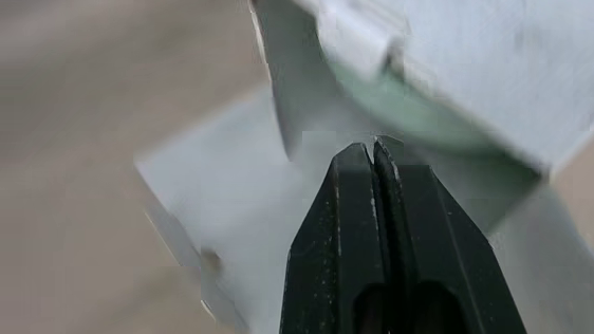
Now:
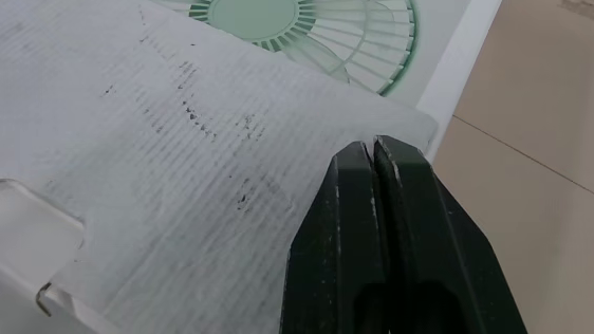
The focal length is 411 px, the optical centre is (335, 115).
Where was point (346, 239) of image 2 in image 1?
on the gripper
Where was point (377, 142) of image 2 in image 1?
on the gripper
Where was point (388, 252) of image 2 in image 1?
on the gripper
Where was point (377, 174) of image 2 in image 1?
on the gripper
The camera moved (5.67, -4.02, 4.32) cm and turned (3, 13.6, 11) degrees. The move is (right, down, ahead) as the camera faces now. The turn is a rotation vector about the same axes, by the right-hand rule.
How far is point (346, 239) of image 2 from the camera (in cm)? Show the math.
In image 1: it moves with the camera, so can't triangulate
Depth by eye: about 6.5 cm
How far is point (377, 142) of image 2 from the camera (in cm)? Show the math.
In image 1: it moves with the camera, so can't triangulate
Depth by eye: about 9.8 cm
